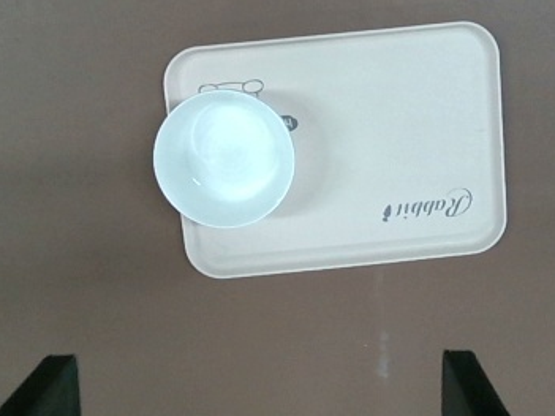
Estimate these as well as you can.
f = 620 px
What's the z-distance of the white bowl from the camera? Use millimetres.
557
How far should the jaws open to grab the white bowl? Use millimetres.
118
